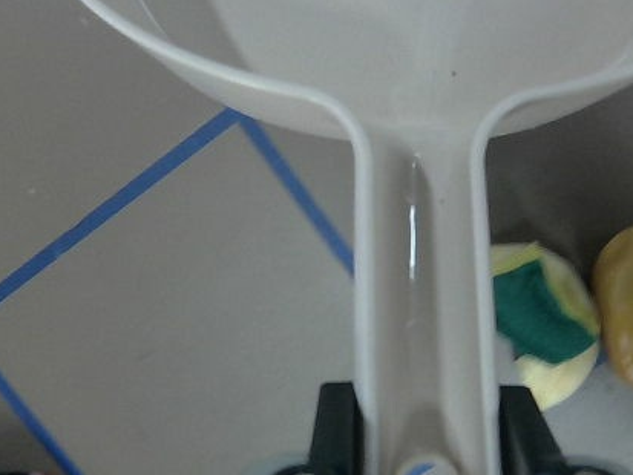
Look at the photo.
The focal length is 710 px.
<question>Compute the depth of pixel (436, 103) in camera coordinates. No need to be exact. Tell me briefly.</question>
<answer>Around 21 centimeters.</answer>
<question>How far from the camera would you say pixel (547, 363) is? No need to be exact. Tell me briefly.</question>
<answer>Depth: 34 centimeters.</answer>
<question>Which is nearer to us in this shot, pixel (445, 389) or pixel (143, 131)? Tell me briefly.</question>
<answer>It looks like pixel (445, 389) is nearer.</answer>
